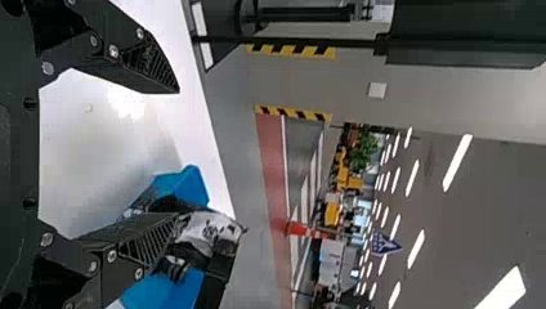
Q1. Depth estimate for the orange cone located at (298, 228), please. (in feet)
A1. 17.2

Q2. Is pixel (341, 71) further back in the scene than pixel (84, 214)? (yes/no)
A2. Yes.

Q3. Which sits in front relative to the camera, pixel (325, 178) or pixel (303, 278)?
A3. pixel (303, 278)

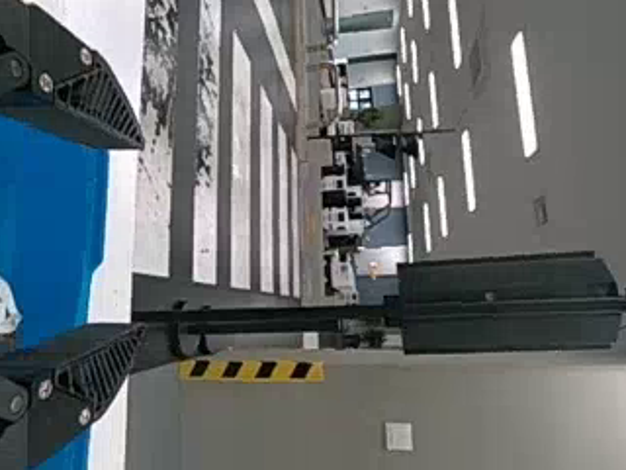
Q4. Depth estimate for pixel (486, 155), please. (in feet)
A4. 19.2

Q5. Is pixel (437, 316) further back in the scene than pixel (529, 416)? (yes/no)
A5. No.

Q6. Which sits in front relative to the camera, pixel (542, 394) or pixel (67, 310)?
A6. pixel (67, 310)

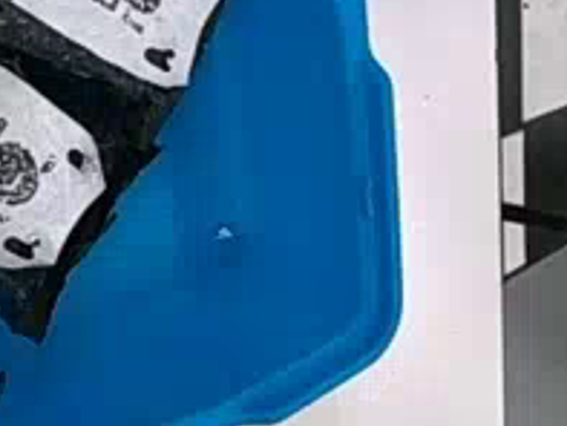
Q7. Depth estimate for pixel (522, 12), please. (in feet)
A7. 5.6

Q8. Is pixel (21, 410) further back in the scene than pixel (177, 194)? (yes/no)
A8. No.

Q9. Which sits in front relative to the camera, pixel (50, 128) or pixel (358, 15)?
A9. pixel (50, 128)

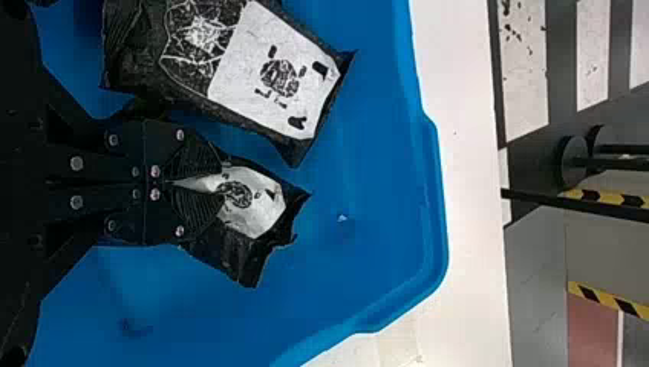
Q10. Depth estimate for pixel (570, 89), please. (in feet)
A10. 6.3

Q11. Is pixel (516, 179) further back in the scene than the white-labelled black packet located at (276, 81)? (yes/no)
A11. Yes.

Q12. Which sits in front relative to the camera, pixel (420, 178) or the creased packet located at (253, 202)?
A12. creased packet located at (253, 202)

